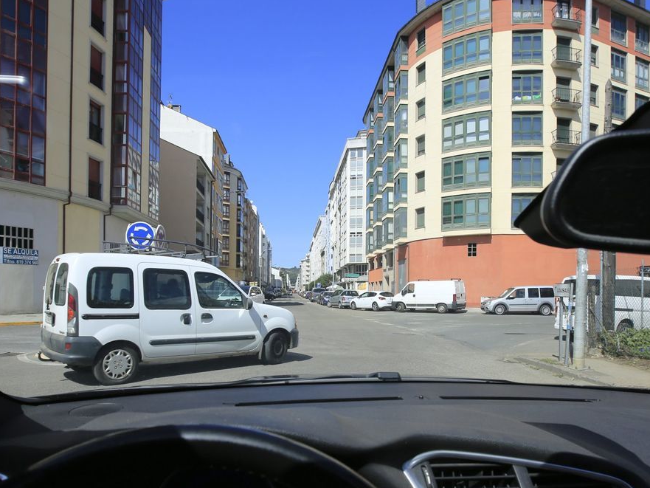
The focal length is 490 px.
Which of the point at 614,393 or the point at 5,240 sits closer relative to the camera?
the point at 614,393

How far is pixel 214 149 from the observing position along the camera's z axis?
60.7 metres

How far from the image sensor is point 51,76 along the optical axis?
12.3 meters

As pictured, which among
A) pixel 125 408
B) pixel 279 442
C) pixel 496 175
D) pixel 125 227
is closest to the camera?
pixel 279 442

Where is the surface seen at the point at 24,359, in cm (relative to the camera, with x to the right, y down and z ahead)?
(-377, 145, 609)

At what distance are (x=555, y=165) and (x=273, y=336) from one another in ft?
26.5

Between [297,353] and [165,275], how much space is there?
3398 mm

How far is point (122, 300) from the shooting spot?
23.1ft

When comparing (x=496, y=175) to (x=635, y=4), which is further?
(x=496, y=175)

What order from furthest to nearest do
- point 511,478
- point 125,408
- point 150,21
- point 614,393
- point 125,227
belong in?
point 150,21 > point 125,227 > point 614,393 > point 125,408 > point 511,478

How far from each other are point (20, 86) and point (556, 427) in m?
8.69

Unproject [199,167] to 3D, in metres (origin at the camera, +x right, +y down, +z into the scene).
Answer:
(-13.08, -7.91, 50.79)

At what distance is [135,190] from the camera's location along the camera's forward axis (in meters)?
26.8

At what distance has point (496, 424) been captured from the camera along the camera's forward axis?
2389 mm

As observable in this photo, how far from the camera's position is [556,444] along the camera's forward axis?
7.29 ft

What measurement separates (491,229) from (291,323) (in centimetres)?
1827

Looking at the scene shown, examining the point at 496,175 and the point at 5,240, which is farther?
the point at 496,175

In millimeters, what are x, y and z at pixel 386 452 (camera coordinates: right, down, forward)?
(242, 824, 1956)

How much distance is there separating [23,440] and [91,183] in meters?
20.4

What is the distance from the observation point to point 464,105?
56.1 feet

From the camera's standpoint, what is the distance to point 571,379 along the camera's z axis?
335 inches

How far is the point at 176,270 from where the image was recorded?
7.62m

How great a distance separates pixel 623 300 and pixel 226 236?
70861mm
